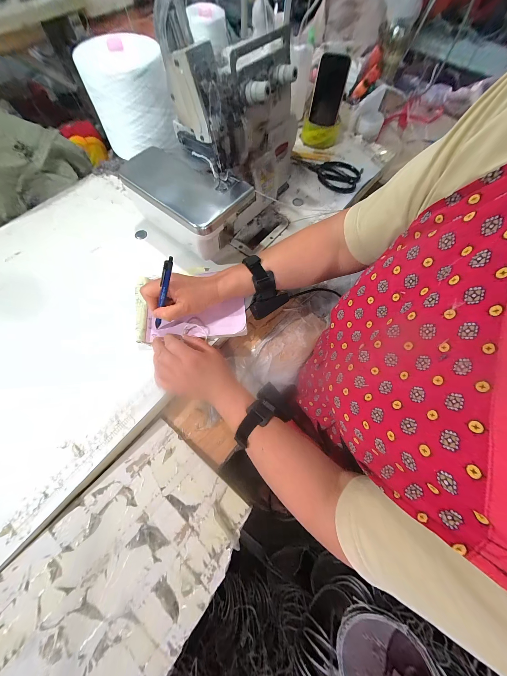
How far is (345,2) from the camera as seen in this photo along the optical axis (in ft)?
2.076

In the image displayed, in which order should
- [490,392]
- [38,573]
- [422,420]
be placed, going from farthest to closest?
[38,573] > [422,420] > [490,392]

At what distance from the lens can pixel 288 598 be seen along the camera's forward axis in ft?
2.174

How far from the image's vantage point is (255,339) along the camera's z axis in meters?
0.445

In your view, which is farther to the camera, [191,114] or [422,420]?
[191,114]

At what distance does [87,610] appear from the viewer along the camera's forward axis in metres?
0.273

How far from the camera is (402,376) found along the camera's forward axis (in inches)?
7.51

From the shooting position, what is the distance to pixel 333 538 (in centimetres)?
24.2

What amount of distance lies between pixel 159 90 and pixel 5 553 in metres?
0.777

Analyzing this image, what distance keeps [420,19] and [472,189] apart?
1.126 meters

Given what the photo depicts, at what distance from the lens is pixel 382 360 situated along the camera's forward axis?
0.684ft

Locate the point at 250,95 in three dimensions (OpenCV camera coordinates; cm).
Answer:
(-0.4, -35.2, 31.9)

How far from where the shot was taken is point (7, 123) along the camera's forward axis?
0.415m

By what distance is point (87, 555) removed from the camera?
0.969ft

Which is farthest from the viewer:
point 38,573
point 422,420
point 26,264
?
point 26,264

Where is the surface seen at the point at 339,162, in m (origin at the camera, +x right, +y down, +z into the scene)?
(0.221, -0.450, 0.564)

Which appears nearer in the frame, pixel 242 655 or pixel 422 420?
pixel 422 420

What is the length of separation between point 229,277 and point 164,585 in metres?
0.437

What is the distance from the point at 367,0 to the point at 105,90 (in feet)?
2.599

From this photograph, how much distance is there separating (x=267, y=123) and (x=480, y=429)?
515 millimetres

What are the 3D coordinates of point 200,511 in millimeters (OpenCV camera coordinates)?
(-79, 258, 327)

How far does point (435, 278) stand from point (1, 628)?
23.89 inches

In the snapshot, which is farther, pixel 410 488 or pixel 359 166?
pixel 359 166
